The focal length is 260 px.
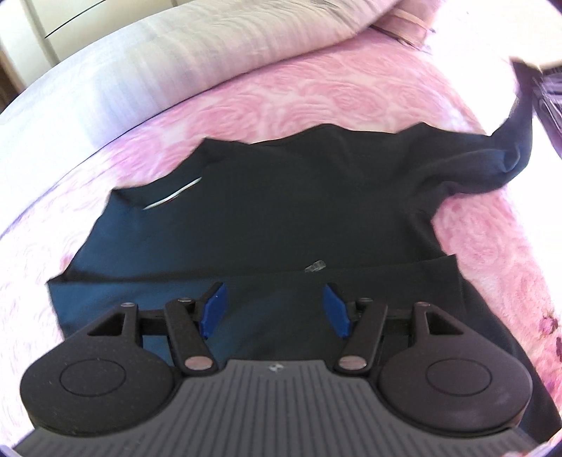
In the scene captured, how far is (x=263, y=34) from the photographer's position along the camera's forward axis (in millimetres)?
358

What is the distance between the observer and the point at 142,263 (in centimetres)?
25.8

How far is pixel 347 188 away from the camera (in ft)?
0.898

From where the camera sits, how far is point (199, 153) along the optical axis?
0.996 feet

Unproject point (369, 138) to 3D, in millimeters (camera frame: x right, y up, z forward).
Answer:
(110, 116, 296)

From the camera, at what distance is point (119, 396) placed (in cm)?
4.4

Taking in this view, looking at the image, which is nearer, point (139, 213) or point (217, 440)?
point (217, 440)

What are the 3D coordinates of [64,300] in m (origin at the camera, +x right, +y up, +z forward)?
(-0.271, -0.085, 0.237)

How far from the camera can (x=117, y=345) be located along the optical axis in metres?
0.062

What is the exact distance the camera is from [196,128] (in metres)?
0.354

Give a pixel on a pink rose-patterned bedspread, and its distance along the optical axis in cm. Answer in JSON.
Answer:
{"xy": [316, 95], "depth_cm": 36.1}

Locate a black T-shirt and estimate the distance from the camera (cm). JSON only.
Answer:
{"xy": [281, 211], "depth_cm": 27.2}

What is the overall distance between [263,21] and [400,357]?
0.517 m

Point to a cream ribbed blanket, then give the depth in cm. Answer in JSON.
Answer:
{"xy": [176, 60], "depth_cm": 33.7}

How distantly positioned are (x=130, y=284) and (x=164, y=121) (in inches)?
10.23

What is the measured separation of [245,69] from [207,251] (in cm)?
31.2

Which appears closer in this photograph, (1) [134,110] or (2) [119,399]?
(2) [119,399]

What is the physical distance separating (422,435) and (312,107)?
38.7 cm

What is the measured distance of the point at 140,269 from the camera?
25.4cm
